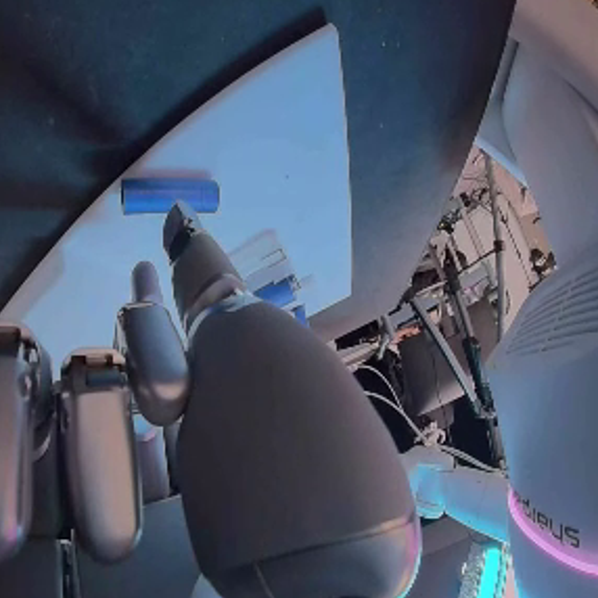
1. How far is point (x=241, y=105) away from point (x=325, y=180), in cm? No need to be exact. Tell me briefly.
The estimated distance from point (x=325, y=180) to point (x=241, y=105) is 9 cm.
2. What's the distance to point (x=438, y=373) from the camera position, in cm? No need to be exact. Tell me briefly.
From the lens, point (x=438, y=373) is about 152 cm away.
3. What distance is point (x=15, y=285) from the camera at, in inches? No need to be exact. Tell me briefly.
The range from the camera to point (x=15, y=285) is 5 in.
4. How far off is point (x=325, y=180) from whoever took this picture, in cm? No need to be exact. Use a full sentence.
Seen from the camera, point (x=325, y=180) lies at a depth of 19 cm.
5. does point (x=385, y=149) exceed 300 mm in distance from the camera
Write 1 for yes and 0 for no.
0
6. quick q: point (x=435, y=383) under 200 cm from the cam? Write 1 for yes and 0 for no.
1
